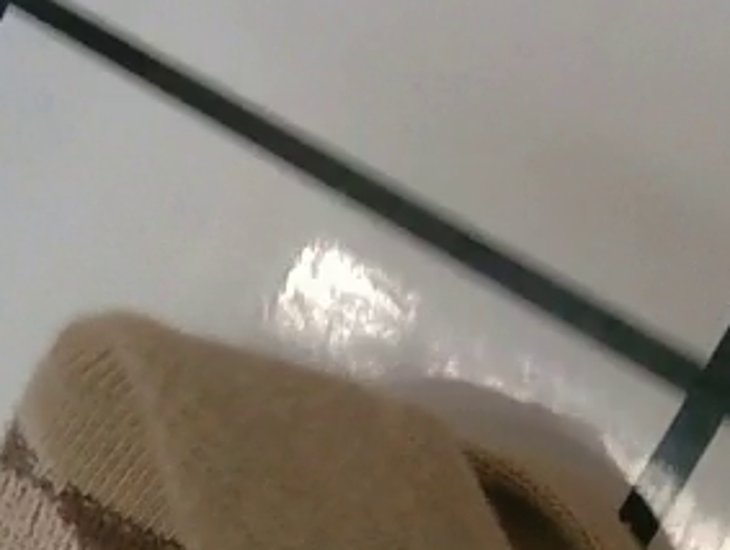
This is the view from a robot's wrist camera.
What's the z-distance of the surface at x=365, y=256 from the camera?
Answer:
0.108 m
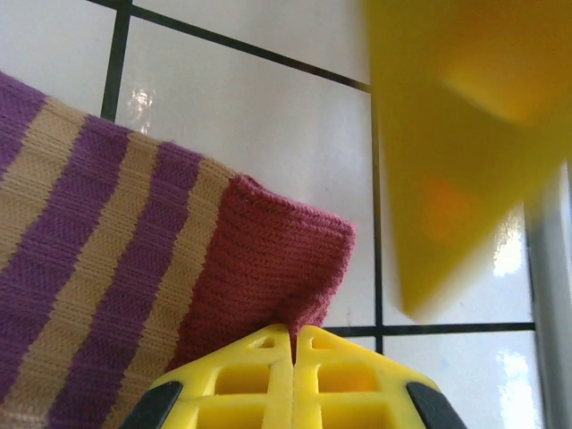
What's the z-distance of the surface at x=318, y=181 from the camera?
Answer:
0.134 m
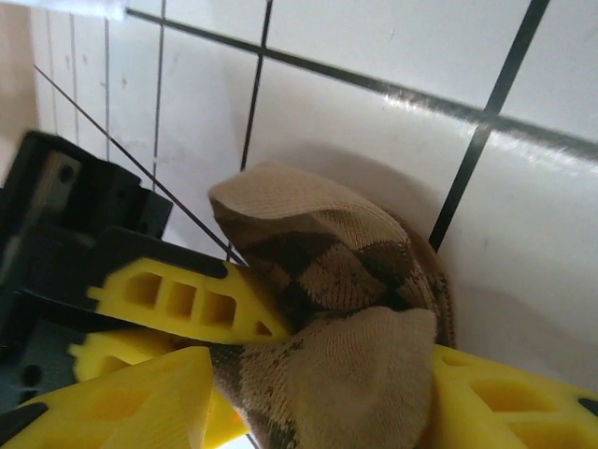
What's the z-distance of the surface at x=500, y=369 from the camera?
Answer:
0.073 m
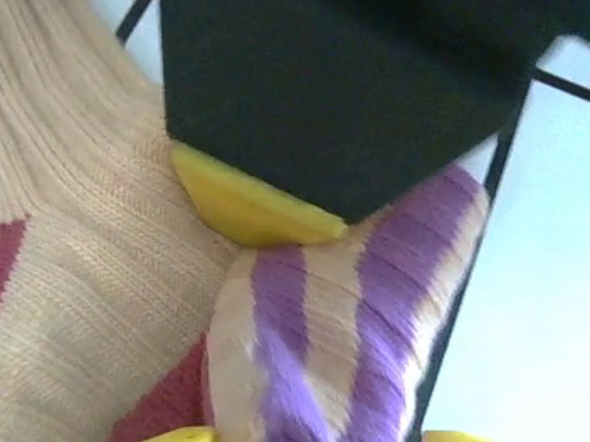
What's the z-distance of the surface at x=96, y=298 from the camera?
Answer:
0.131 m
